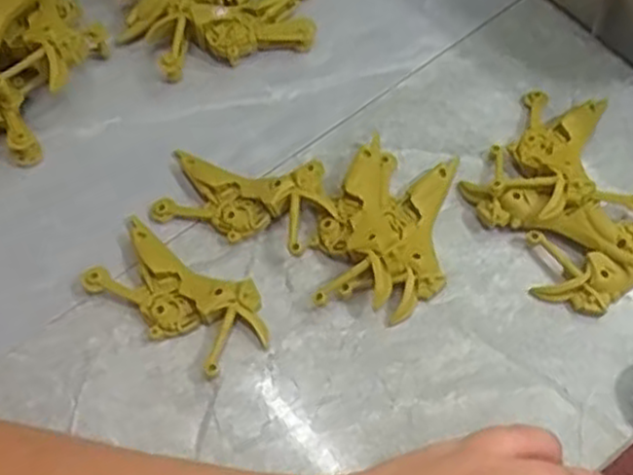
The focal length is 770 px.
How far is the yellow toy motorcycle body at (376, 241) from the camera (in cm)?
40.7
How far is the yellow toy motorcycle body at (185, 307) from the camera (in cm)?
39.0
